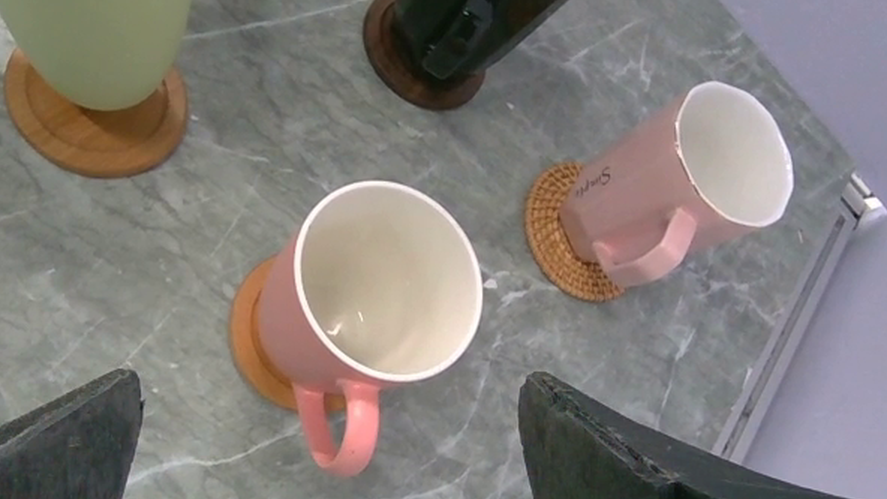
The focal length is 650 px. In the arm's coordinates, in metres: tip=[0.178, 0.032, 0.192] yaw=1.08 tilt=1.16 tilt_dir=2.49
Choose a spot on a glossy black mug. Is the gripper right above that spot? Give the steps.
Glossy black mug: pixel (475, 0)
Spot straight below the gripper: (209, 438)
Error right in the image ≈ 0.106 m
Error up in the image ≈ 0.212 m
Image right, in the arm's axes = (cos(yaw), sin(yaw)) = (cos(1.08), sin(1.08)) = (0.471, 0.882)
Image up, in the arm's axes = (-sin(yaw), cos(yaw)) = (-0.882, 0.471)
Move = error right × image right + error up × image up = 0.106 × (0.471, 0.882) + 0.212 × (-0.882, 0.471) = (-0.137, 0.193) m
New position = tip + move = (0.178, 0.032) + (-0.137, 0.193) = (0.041, 0.225) m
Distance to move = √((-0.137)² + 0.193²) = 0.237 m
Lined up (within 0.02 m)? 0.237 ≥ 0.02, so no
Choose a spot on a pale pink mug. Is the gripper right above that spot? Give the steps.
Pale pink mug: pixel (688, 185)
Spot straight below the gripper: (209, 438)
Error right in the image ≈ 0.212 m
Error up in the image ≈ 0.123 m
Image right, in the arm's axes = (cos(yaw), sin(yaw)) = (cos(1.08), sin(1.08)) = (0.471, 0.882)
Image up, in the arm's axes = (-sin(yaw), cos(yaw)) = (-0.882, 0.471)
Move = error right × image right + error up × image up = 0.212 × (0.471, 0.882) + 0.123 × (-0.882, 0.471) = (-0.009, 0.245) m
New position = tip + move = (0.178, 0.032) + (-0.009, 0.245) = (0.169, 0.277) m
Distance to move = √((-0.009)² + 0.245²) = 0.245 m
Lined up (within 0.02 m)? 0.245 ≥ 0.02, so no
